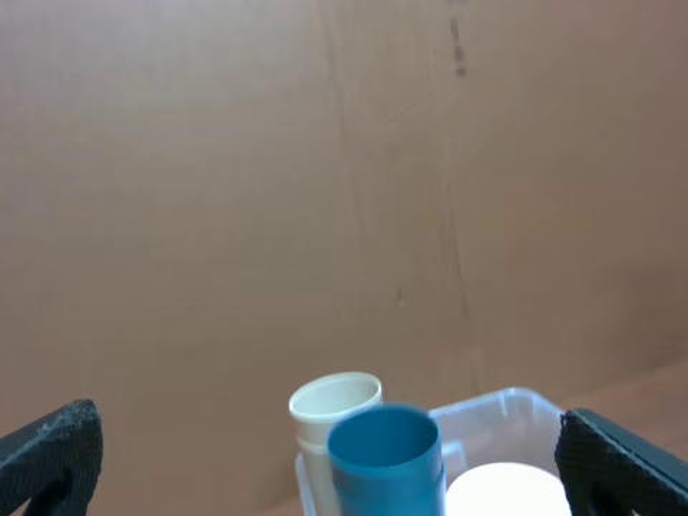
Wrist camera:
(1) I'd like to know which is nearer the camera: pixel [465, 86] or pixel [604, 476].
Solution: Pixel [604, 476].
(2) I'd like to know which is nearer the camera: pixel [445, 119] or pixel [45, 489].
Solution: Pixel [45, 489].
(3) I'd like to know which is nearer the camera: pixel [549, 30] or pixel [294, 70].
Solution: Pixel [294, 70].
(4) Where along the depth axis is pixel [349, 108], counting from the camera?
Solution: 24.5 inches.
(5) Between pixel [349, 108] and pixel [549, 30], how far is it?
Solution: 13.4 inches.
(6) Could you work out the distance between pixel [294, 70] and pixel [604, 476]?
Solution: 23.5 inches.
